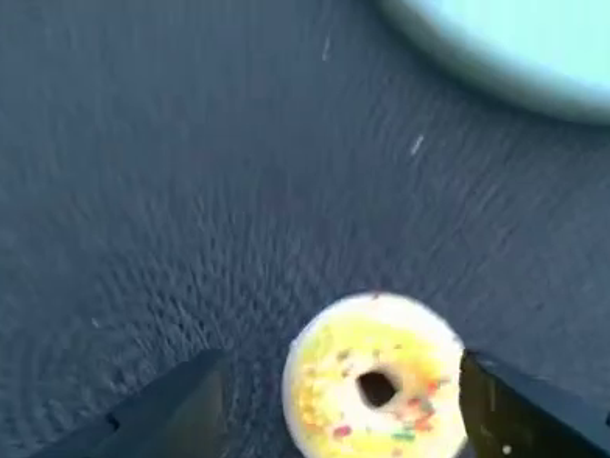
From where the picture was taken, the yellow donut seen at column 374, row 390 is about 12 centimeters away.
